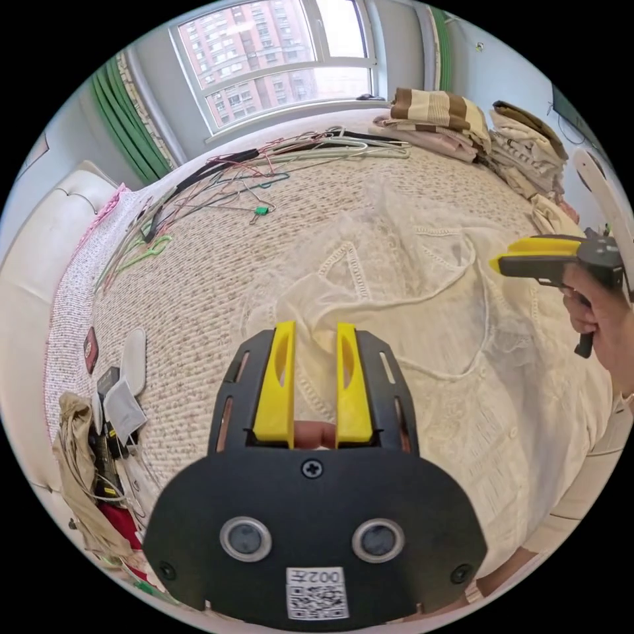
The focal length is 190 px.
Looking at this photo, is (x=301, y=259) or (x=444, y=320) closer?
(x=444, y=320)

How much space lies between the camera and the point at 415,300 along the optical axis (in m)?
0.180

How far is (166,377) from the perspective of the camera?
205mm

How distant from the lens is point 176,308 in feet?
0.810

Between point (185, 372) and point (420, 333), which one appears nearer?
point (420, 333)

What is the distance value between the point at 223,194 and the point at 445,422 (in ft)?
1.944

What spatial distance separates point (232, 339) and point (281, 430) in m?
0.177

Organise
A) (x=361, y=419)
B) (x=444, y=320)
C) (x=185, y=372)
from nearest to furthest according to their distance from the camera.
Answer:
(x=361, y=419), (x=444, y=320), (x=185, y=372)

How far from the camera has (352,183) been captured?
308 millimetres

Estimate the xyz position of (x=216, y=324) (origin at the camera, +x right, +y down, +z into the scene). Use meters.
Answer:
(-0.137, 0.002, 0.225)

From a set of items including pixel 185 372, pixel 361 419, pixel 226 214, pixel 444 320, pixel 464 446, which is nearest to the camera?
pixel 361 419

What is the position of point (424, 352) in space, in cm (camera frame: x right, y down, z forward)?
(10.0, 2.8, 16.3)

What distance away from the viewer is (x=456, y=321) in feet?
0.564

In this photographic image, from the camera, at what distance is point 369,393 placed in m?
0.075

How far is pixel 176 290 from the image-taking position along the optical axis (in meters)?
0.263

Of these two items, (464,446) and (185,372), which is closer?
(464,446)

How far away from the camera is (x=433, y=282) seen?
0.626 feet

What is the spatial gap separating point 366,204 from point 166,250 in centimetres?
43.3

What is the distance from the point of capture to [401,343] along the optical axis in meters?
0.168

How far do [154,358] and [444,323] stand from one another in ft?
1.304

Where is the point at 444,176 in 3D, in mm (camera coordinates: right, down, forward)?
(294, -347, 300)

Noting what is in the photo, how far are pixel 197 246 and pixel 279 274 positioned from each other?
21.1 centimetres

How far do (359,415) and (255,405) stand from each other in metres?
0.042
